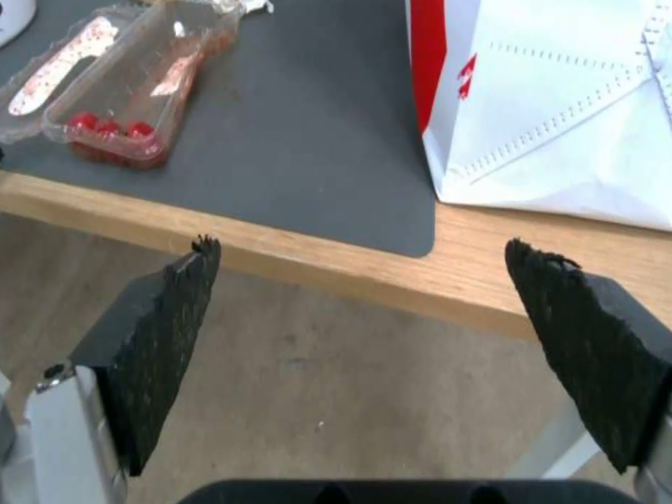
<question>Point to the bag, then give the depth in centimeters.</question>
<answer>(552, 101), 22.1 cm</answer>
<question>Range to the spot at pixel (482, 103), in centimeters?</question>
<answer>23.5</answer>
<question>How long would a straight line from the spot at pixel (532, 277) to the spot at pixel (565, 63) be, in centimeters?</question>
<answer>15.6</answer>
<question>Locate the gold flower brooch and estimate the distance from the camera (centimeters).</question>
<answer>not in frame</answer>
